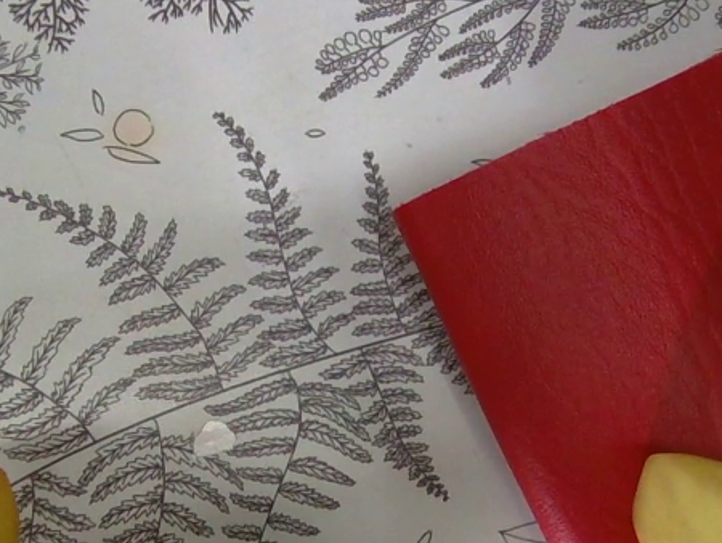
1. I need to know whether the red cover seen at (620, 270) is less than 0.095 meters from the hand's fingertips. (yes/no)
Yes
